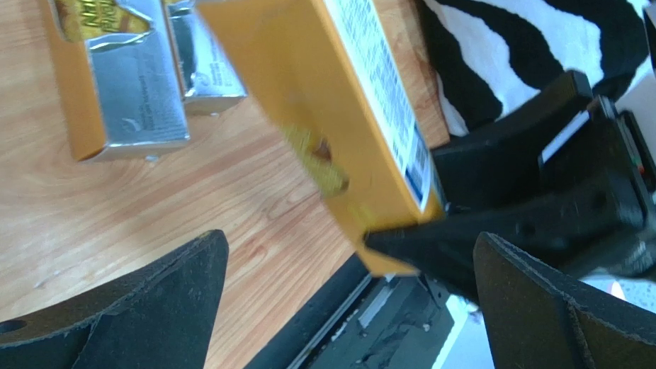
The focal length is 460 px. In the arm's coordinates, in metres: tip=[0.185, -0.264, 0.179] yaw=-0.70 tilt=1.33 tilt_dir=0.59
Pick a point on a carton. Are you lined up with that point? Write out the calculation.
Carton: at (284, 3)
Spot straight below the gripper: (124, 283)
Error right in the image ≈ -0.038 m, after correcting for the viewing angle (in raw pixels, the point is right of the landing spot)
Error up in the image ≈ 0.069 m
Image right, in the arm's axes = (cos(yaw), sin(yaw)) = (cos(-0.70), sin(-0.70)) = (0.765, -0.644)
Image up, in the arm's axes = (-sin(yaw), cos(yaw)) = (0.644, 0.765)
Move = error right × image right + error up × image up = -0.038 × (0.765, -0.644) + 0.069 × (0.644, 0.765) = (0.015, 0.077) m
New position = tip + move = (0.185, -0.264) + (0.015, 0.077) = (0.200, -0.187) m
Length of the move = √(0.015² + 0.077²) = 0.078 m
Lined up (within 0.02 m)? 0.078 ≥ 0.02, so no
